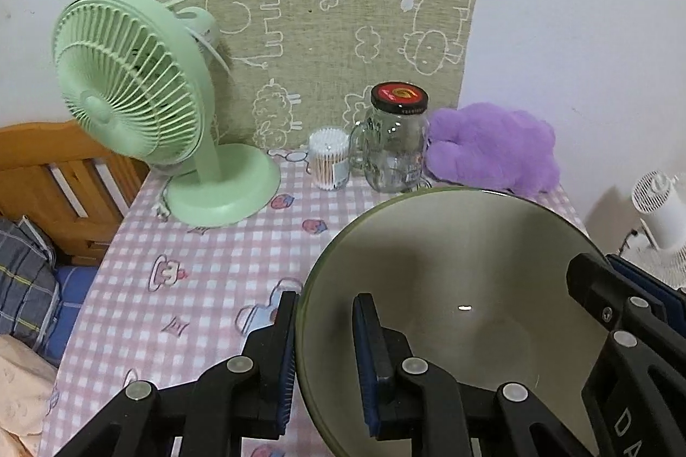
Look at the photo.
### If a robot asked for the rightmost of the green desk fan and the jar picked the green desk fan, did it make a mistake?
Yes

### Does the left side of the frame lie nearer to the green desk fan than the right side does?
Yes

### If the olive green bowl near [463, 270] were slid sideways to the nearer side edge of the photo, which edge would it reach, left or right?
Right

### A rangefinder aimed at the green desk fan accidentally measured the jar instead. Is the resulting reading for the green desk fan too high or too low?
Too high

